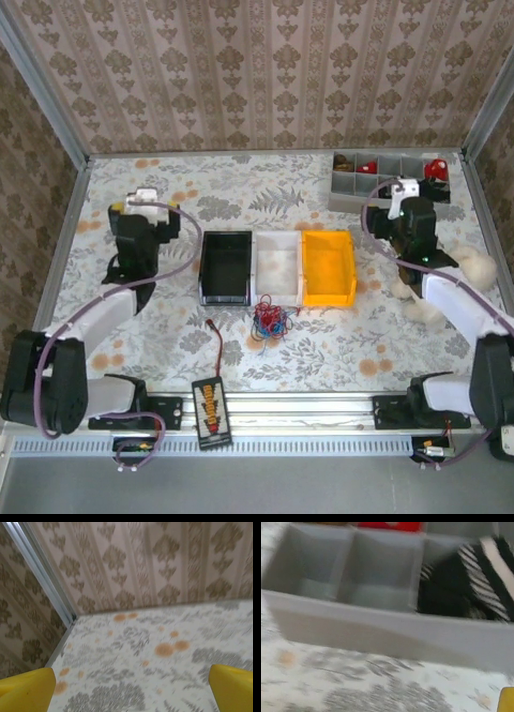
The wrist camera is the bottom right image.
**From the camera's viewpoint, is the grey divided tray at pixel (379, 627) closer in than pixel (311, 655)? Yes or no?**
Yes.

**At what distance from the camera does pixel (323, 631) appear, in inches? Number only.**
11.0

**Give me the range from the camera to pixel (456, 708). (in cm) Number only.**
27.8

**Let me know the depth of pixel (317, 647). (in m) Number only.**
0.308

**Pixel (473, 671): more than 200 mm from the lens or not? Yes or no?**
Yes.

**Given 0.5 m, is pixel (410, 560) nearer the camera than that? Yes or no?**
Yes.

